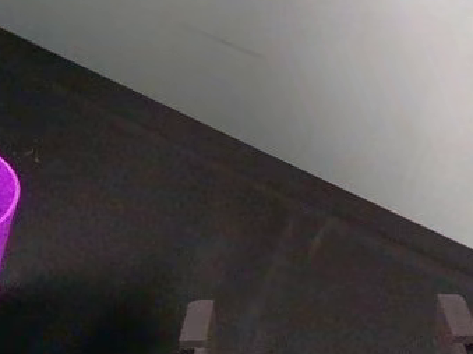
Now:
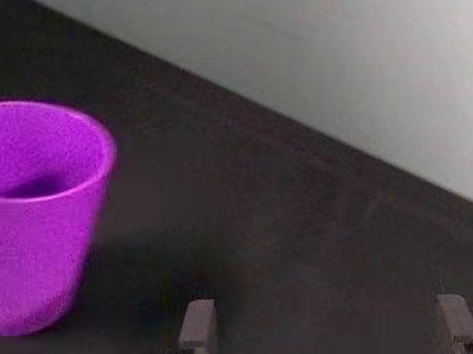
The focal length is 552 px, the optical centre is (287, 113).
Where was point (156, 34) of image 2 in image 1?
[108, 47]
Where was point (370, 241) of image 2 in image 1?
[318, 273]
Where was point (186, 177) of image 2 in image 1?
[124, 207]
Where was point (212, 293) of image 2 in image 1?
[146, 336]
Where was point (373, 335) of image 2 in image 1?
out of view
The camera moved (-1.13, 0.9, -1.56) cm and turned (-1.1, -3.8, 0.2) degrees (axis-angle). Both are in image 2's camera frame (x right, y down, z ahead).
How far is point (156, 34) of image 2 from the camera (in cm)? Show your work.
Match in image 1: (108, 47)
Lens distortion: small
Corrected for the turn = (108, 47) rotated by (1.1, 3.8, -0.2) degrees = (147, 38)
Disparity in x = 147 − 156 = -9 px, too small to triangulate
Depth by eye ≈ 83.4 cm
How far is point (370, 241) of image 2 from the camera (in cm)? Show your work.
Match in image 1: (318, 273)
Lens distortion: small
Corrected for the turn = (318, 273) rotated by (1.1, 3.8, -0.2) degrees = (355, 262)
Disparity in y = 262 − 241 = 21 px
Pixels from centre = 262 − 113 = 149 px
Depth = (focal length × move down − pixels from centre × move ahead) ÷ disparity = (552 × 0.9 − 149 × (-1.56)) ÷ 21 = (496.8 − (-232.44)) ÷ 21 = 729.24 ÷ 21 = 34.7 cm
